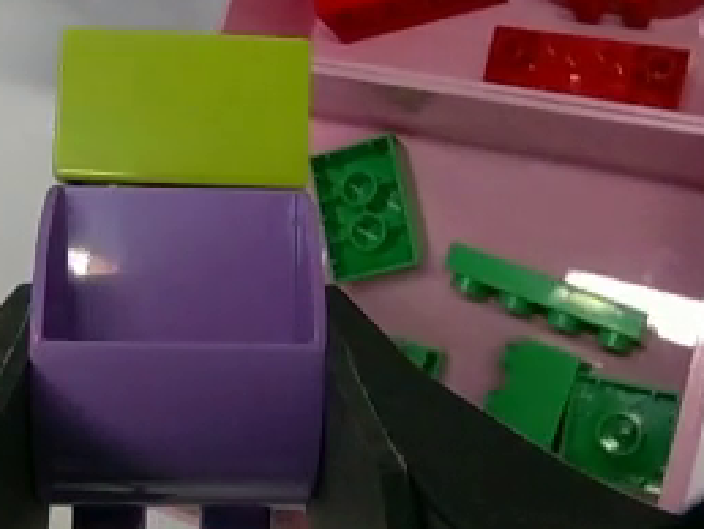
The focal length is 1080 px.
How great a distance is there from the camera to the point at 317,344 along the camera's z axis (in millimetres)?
124

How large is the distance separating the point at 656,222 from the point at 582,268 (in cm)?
2.8

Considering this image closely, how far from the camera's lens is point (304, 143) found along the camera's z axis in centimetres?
13.3

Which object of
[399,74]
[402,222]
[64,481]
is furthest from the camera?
[402,222]

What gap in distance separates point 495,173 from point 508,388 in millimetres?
82

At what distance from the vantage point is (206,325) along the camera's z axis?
0.126 meters

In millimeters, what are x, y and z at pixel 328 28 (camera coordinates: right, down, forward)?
(-9, -92, 415)

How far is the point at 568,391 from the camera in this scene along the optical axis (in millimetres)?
341

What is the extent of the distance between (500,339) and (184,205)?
0.262m

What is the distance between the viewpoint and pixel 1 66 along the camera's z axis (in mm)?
471

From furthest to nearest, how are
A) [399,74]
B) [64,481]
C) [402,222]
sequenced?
[402,222], [399,74], [64,481]

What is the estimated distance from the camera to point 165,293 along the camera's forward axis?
4.98 inches

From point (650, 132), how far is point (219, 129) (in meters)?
0.206

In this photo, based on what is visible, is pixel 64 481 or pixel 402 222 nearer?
pixel 64 481

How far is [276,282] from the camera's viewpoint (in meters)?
0.129

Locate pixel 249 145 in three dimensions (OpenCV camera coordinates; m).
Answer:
(-0.013, -0.015, 0.132)

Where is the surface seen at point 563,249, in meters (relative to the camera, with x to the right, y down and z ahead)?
(0.070, -0.006, 0.378)

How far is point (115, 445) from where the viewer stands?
117 mm

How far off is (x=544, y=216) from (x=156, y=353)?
28.1 cm

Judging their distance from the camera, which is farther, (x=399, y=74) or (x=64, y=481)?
(x=399, y=74)

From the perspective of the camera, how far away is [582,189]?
0.378m

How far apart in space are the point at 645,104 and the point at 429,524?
29.9cm
